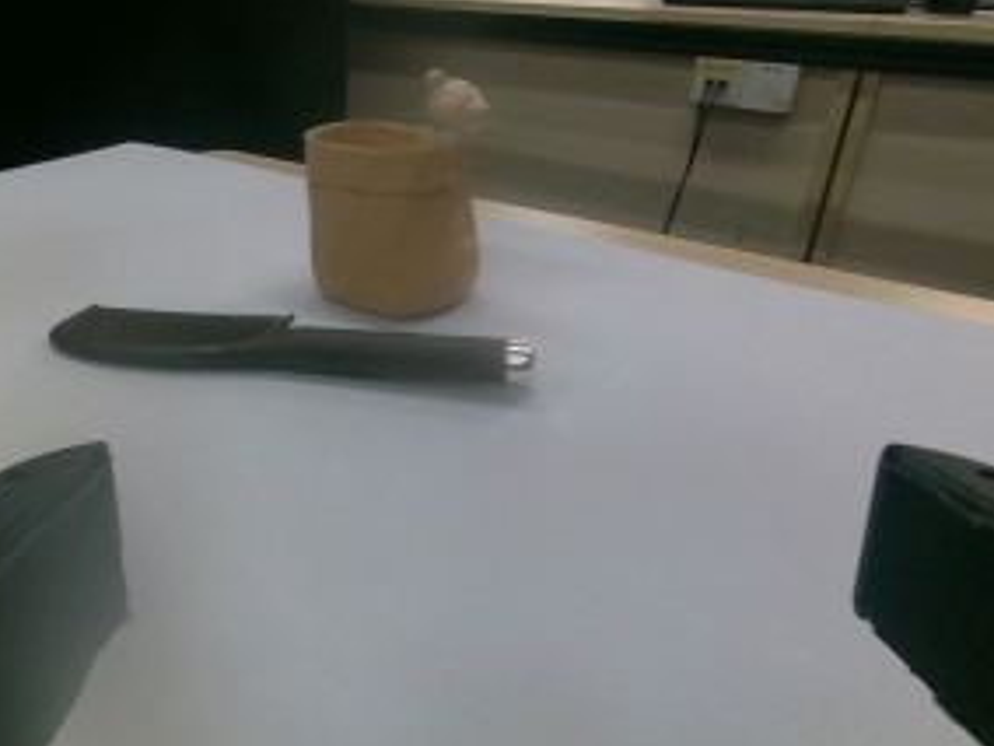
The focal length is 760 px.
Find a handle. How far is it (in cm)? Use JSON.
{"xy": [355, 355], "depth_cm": 30.7}
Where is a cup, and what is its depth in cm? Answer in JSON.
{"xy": [397, 257], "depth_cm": 34.5}
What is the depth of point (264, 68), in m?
1.37
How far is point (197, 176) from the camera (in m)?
0.57
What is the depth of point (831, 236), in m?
1.38
